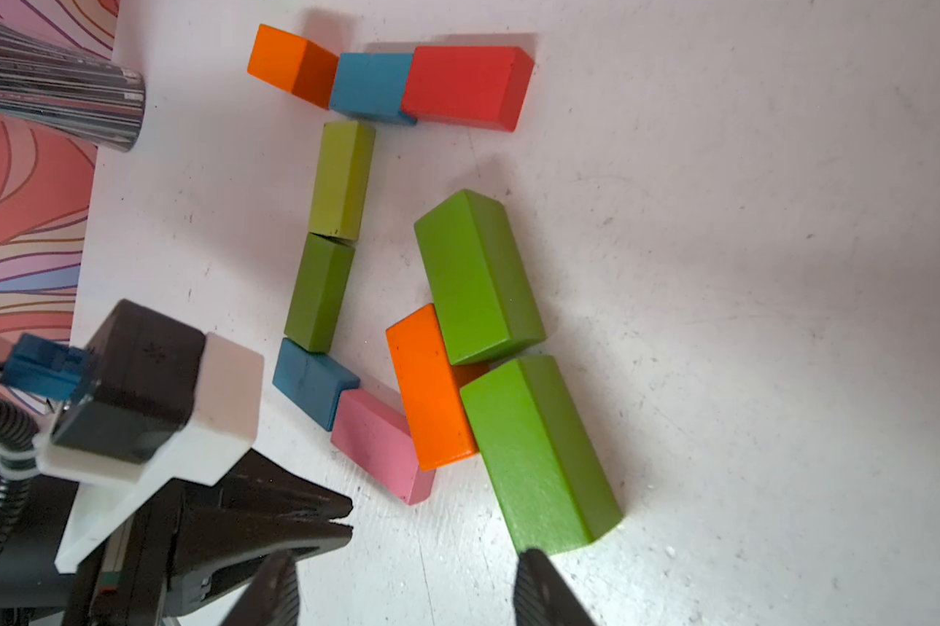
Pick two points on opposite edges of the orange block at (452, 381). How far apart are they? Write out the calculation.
Actual span ≈ 3.5 cm
Edge pixels: (402, 394), (481, 374)
Span in the image = √((481 − 402)² + (394 − 374)²) = 81 px
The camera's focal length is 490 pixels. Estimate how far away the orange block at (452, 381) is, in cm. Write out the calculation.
Depth = focal length × actual span ÷ span in the image = 490 × 3.5 ÷ 81 = 21.2 cm
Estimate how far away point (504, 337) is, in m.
0.179
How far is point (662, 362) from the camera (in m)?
0.170
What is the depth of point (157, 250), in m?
0.473
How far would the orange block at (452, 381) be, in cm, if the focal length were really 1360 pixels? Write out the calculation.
Depth = focal length × actual span ÷ span in the image = 1360 × 3.5 ÷ 81 = 58.8 cm
